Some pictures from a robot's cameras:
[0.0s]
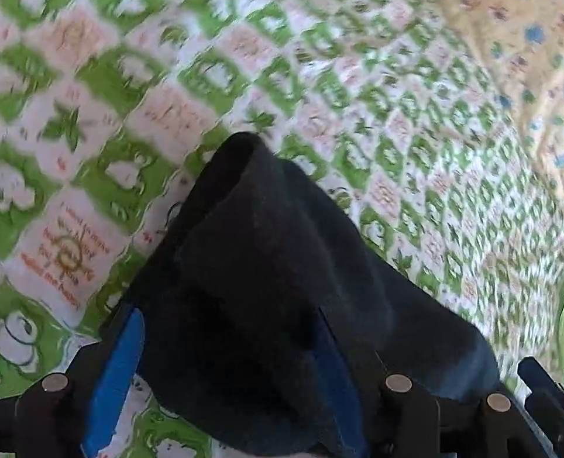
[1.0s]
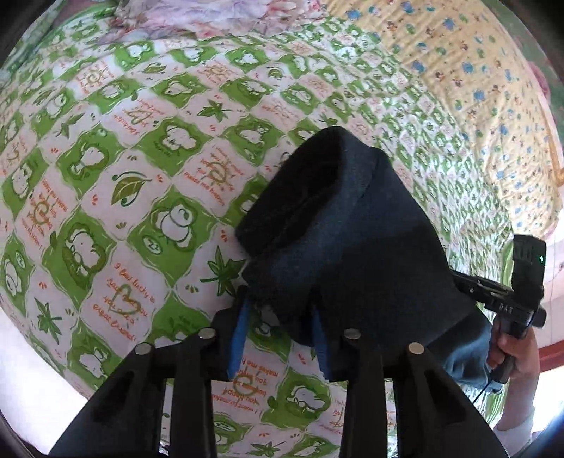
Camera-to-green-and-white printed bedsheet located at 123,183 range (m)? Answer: About 0.105 metres.
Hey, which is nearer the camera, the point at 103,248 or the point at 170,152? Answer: The point at 103,248.
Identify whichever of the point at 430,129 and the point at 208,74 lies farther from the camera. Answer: The point at 430,129.
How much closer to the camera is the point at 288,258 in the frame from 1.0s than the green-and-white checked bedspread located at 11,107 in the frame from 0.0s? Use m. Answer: 0.028 metres.
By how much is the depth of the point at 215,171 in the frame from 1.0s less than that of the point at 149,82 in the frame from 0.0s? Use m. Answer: 0.050 metres.
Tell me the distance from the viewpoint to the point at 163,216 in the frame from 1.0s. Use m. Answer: About 0.112 metres.
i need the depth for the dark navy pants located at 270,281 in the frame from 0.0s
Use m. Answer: About 0.130 metres.
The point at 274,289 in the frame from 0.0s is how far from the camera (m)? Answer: About 0.130 metres.
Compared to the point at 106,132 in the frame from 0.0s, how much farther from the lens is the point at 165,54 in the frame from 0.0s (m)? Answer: About 0.034 metres.
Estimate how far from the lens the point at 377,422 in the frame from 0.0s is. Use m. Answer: About 0.070 metres.
